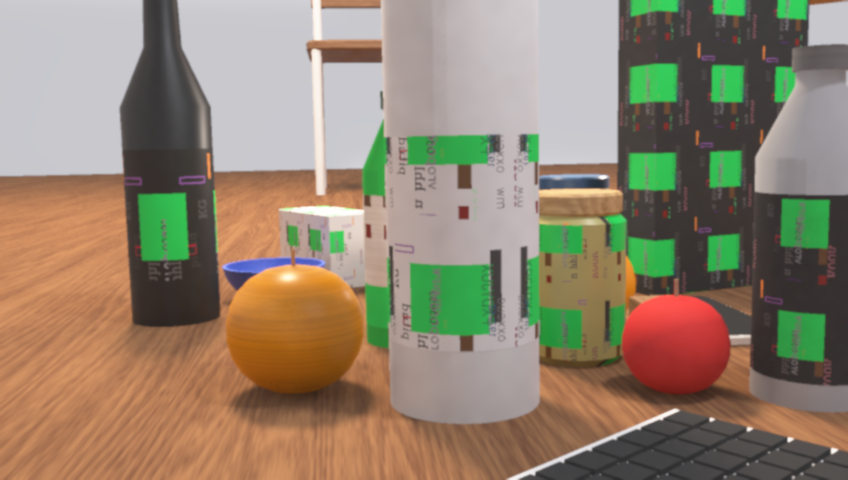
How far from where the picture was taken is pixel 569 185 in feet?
2.94

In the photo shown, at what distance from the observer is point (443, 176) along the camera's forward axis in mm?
438

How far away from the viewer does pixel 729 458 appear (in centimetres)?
35.2

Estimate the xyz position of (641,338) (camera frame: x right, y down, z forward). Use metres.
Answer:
(0.126, 0.057, 0.483)

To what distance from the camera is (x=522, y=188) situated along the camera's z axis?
17.72 inches

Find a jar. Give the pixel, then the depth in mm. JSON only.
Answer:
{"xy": [581, 276], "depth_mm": 547}

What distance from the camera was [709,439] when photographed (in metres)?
0.38

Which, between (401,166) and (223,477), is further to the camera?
(401,166)

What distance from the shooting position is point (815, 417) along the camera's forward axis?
452mm

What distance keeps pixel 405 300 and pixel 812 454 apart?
0.21 m

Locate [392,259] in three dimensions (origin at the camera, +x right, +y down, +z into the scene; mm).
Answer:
(-18, 11, 468)

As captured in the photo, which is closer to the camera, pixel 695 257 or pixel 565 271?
pixel 565 271

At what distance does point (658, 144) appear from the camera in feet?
2.58

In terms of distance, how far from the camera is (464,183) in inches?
17.19

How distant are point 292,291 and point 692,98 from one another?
486 mm

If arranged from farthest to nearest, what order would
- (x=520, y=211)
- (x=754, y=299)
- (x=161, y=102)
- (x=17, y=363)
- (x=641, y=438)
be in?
1. (x=161, y=102)
2. (x=17, y=363)
3. (x=754, y=299)
4. (x=520, y=211)
5. (x=641, y=438)

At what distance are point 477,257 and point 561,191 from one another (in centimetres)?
15.6

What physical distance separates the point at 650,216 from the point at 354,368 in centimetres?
36.7
